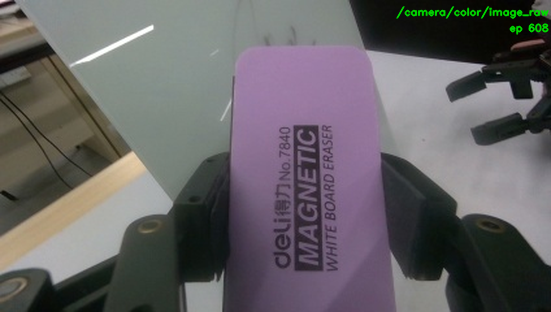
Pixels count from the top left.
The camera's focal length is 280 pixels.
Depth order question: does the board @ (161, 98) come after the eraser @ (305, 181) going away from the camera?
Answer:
Yep.
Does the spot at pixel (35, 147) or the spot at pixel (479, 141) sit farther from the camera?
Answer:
spot at pixel (35, 147)
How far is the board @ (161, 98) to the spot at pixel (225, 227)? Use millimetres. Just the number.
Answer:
111
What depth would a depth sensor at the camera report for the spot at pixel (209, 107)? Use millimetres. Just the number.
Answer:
177
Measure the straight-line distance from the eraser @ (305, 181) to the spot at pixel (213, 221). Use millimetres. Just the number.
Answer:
27
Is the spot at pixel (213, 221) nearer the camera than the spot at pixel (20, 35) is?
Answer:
Yep.
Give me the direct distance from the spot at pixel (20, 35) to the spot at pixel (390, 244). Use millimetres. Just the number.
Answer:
1567
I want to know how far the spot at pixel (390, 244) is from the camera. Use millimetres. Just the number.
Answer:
79
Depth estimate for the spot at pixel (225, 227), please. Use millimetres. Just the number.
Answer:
74
